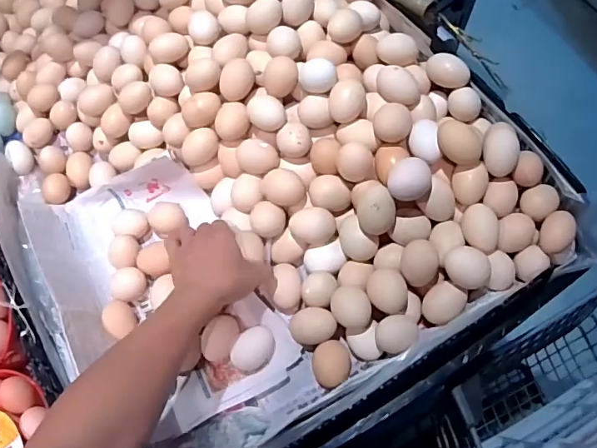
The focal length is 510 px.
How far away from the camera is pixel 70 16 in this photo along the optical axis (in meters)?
0.709

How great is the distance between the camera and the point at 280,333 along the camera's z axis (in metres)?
0.569

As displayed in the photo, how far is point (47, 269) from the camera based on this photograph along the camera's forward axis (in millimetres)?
567

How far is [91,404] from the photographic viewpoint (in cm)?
33.5

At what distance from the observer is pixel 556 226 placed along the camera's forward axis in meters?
0.522

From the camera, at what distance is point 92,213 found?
0.663 m

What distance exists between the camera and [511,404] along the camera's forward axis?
2.773ft
